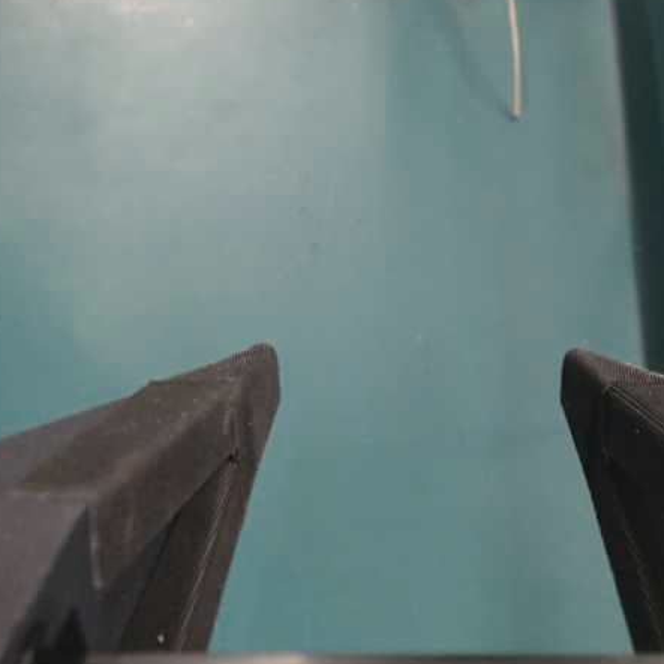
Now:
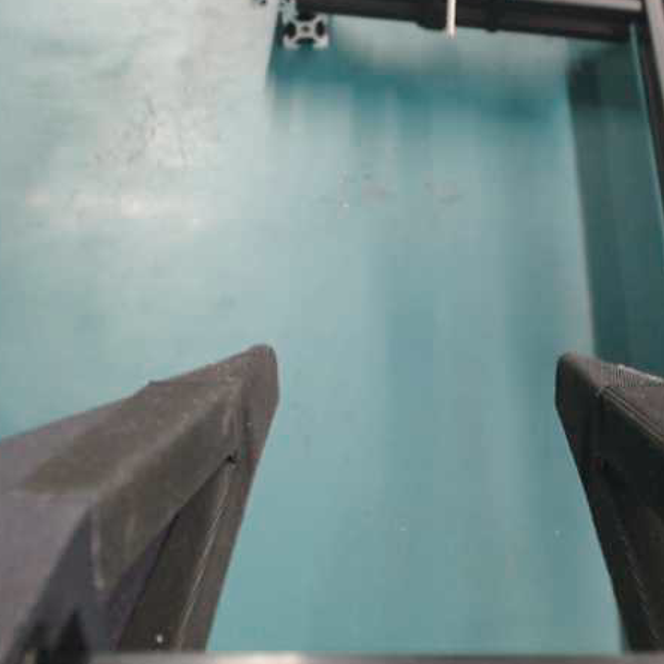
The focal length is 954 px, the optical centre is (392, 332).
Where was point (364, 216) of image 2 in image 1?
[374, 15]
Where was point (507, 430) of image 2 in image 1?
[530, 240]
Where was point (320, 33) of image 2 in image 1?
out of view
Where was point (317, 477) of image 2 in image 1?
[323, 287]
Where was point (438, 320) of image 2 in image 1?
[455, 124]
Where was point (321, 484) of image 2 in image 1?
[328, 294]
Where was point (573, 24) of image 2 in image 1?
out of view
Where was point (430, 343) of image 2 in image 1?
[447, 149]
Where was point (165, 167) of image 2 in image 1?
out of view
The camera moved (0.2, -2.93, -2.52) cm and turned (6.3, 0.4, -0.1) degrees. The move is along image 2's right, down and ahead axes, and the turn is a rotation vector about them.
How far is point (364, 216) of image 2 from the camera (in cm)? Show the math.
Match in image 1: (374, 15)
Lens distortion: small
Without the rotation = (374, 15) rotated by (-6.3, -0.4, 0.1) degrees = (368, 128)
Parallax in y = 128 − 216 = -88 px
Pixels from centre = 128 − 332 = -204 px
Depth = (focal length × move down − pixels from centre × move ahead) / parallax = (954 × (-2.93) − (-204) × (-2.52)) / (-88) = (-2795.22 − 514.08) / (-88) = -3309.3 / (-88) = 37.6 cm
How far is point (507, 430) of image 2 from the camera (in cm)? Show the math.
Match in image 1: (530, 240)
Lens distortion: small
Without the rotation = (530, 240) rotated by (-6.3, -0.4, 0.1) degrees = (523, 345)
Parallax in y = 345 − 430 = -85 px
Pixels from centre = 345 − 332 = 13 px
Depth = (focal length × move down − pixels from centre × move ahead) / parallax = (954 × (-2.93) − 13 × (-2.52)) / (-85) = (-2795.22 − (-32.76)) / (-85) = -2762.46 / (-85) = 32.5 cm
